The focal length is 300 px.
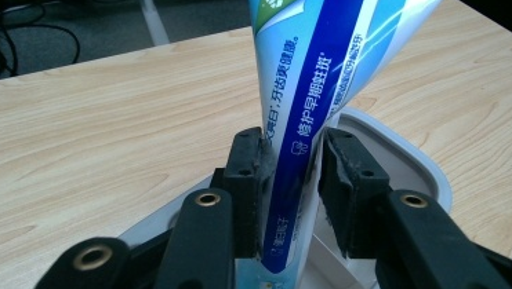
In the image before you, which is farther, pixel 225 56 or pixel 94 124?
pixel 225 56

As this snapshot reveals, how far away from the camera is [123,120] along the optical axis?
0.284 metres

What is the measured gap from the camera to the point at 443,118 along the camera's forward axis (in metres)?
0.312

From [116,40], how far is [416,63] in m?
1.323

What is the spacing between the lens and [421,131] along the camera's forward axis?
0.300 m

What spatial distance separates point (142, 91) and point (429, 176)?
0.270 meters

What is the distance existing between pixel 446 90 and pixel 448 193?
0.878 ft

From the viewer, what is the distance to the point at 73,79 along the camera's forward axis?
31.0cm

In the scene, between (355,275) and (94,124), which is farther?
(94,124)

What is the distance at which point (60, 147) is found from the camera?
262mm

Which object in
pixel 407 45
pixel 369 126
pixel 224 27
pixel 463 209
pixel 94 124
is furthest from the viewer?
pixel 224 27

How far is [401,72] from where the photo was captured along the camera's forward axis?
35.2 centimetres

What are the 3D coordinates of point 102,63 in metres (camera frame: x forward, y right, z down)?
(0.326, -0.166, -0.088)

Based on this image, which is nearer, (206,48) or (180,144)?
(180,144)

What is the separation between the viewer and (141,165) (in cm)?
25.7

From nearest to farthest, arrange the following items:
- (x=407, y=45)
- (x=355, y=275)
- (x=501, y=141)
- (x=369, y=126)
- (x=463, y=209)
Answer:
(x=369, y=126), (x=355, y=275), (x=463, y=209), (x=501, y=141), (x=407, y=45)

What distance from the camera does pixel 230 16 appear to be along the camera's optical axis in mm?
1515

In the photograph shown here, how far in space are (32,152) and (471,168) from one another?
39.4 centimetres

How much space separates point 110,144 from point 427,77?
1.157ft

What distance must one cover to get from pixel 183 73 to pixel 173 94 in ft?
0.108

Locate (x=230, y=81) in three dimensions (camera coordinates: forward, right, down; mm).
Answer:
(324, -27, -68)

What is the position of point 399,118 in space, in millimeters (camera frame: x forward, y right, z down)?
(307, 149, -27)

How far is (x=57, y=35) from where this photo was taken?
4.348 ft
